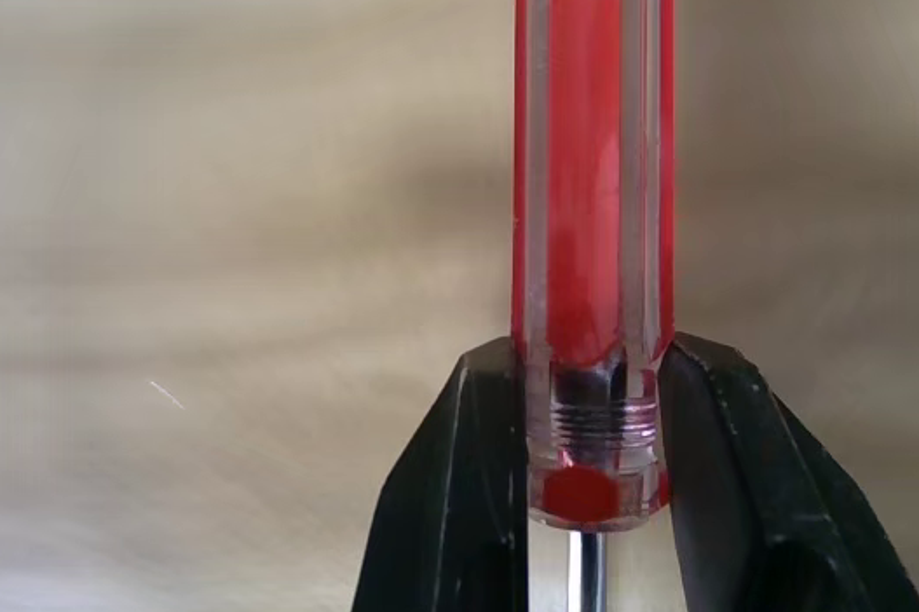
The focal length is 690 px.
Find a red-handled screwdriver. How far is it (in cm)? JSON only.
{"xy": [592, 244], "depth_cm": 9.4}
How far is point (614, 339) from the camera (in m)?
0.095
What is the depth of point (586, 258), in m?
0.094
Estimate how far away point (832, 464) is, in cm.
7.0
